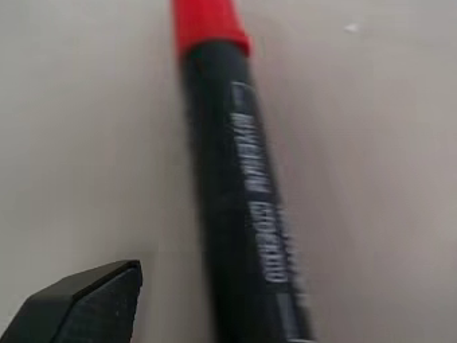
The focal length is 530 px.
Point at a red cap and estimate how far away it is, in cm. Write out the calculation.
Location: (204, 15)
Edges: (173, 15), (234, 9)
Size in the image = sqrt((234 - 173)**2 + (15 - 9)**2) = 61 px
Real size ~ 1.5 cm
Depth = focal length * real size / size in the image = 530 * 1.5 / 61 = 13.0 cm
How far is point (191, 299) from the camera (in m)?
0.111
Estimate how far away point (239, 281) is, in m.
0.097
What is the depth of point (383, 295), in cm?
10.8
